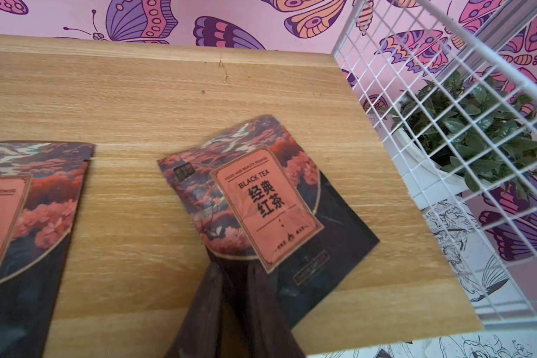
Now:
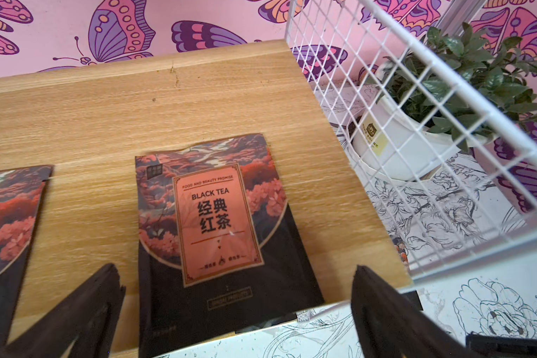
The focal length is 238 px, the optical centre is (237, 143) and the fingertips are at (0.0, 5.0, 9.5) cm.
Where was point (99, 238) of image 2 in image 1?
[151, 236]
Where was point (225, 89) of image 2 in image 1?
[277, 94]
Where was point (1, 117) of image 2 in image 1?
[31, 81]
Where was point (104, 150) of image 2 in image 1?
[151, 137]
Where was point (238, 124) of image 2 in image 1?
[294, 134]
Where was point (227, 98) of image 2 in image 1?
[280, 104]
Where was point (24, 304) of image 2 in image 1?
[64, 303]
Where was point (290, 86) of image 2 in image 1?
[342, 103]
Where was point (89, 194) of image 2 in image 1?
[137, 183]
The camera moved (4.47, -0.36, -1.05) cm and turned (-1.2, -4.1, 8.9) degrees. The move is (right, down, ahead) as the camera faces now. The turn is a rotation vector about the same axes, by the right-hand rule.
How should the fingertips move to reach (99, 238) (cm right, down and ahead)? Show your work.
In image 1: (151, 236)
Lens distortion: small
Without the rotation = (151, 236) rotated by (1.2, 4.1, -8.9) degrees = (185, 239)
Disparity in x = 185 - 99 = 86 px
Pixels from centre = 185 - 237 = -52 px
Depth = (focal length · move right - pixels from centre · move ahead) / disparity = (238 · 4.47 - (-52) · (-1.05)) / 86 = (1063.86 - 54.6) / 86 = 1009.26 / 86 = 11.7 cm
Right of the camera ≈ -6.8 cm
Down from the camera ≈ 4.4 cm
Offset = (right, down, depth) - fingertips = (-6.8, 4.4, 11.7) - (0.0, 5.0, 9.5) = (-6.8, -0.6, 2.2) cm
Between the fingers? no
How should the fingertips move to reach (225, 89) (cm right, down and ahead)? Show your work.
In image 1: (277, 94)
Lens distortion: small
Without the rotation = (277, 94) rotated by (1.2, 4.1, -8.9) degrees = (286, 81)
Disparity in x = 286 - 225 = 61 px
Pixels from centre = 286 - 237 = 49 px
Depth = (focal length · move right - pixels from centre · move ahead) / disparity = (238 · 4.47 - 49 · (-1.05)) / 61 = (1063.86 - (-51.45)) / 61 = 1115.31 / 61 = 18.3 cm
Right of the camera ≈ -0.9 cm
Down from the camera ≈ -3.9 cm
Offset = (right, down, depth) - fingertips = (-0.9, -3.9, 18.3) - (0.0, 5.0, 9.5) = (-0.9, -8.9, 8.8) cm
Between the fingers? no
